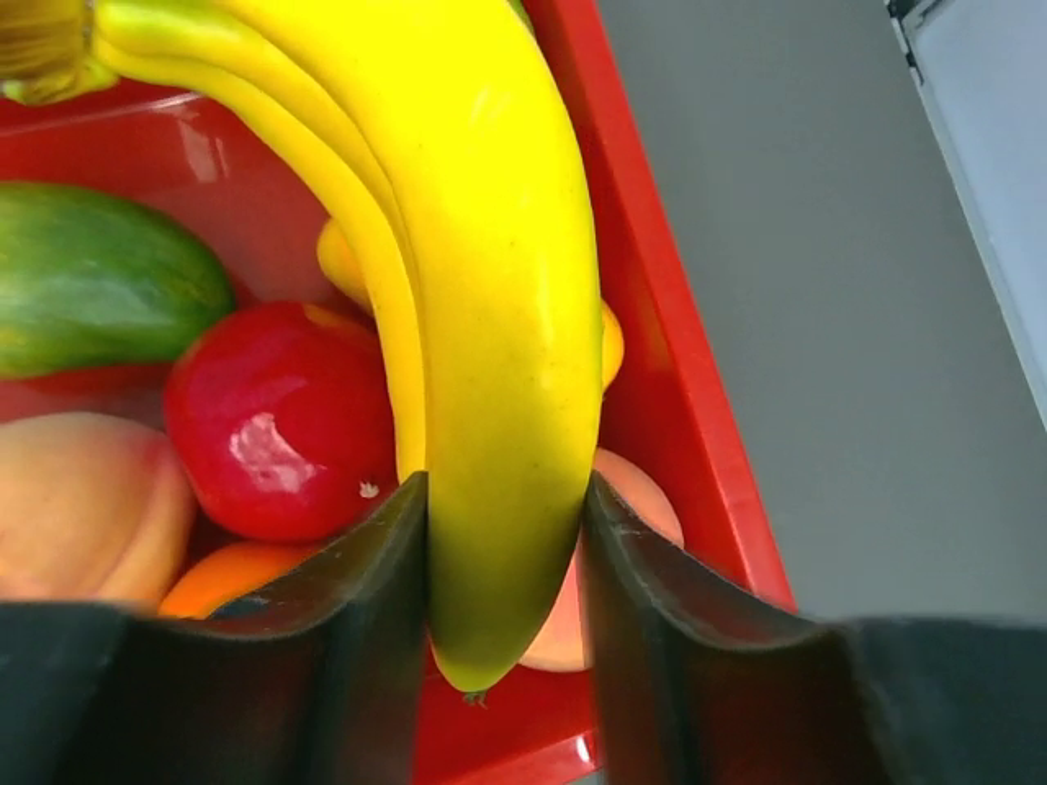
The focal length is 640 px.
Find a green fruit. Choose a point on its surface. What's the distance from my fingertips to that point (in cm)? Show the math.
Where the fingertips would meet: at (507, 485), depth ≈ 14.9 cm
Green fruit: at (98, 278), depth ≈ 19.6 cm
Ahead = object depth − fingertip depth = 19.6 − 14.9 = 4.7 cm
Right of the fingertips ≈ -12.8 cm
Down from the fingertips ≈ -5.7 cm
Distance = √(ahead² + right² + down²) = √(4.7² + (-12.8)² + (-5.7)²) = 14.8 cm
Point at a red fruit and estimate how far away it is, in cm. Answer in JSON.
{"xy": [278, 417], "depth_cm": 18.3}
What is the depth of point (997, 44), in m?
0.330
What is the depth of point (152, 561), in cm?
19.3
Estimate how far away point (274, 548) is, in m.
0.196
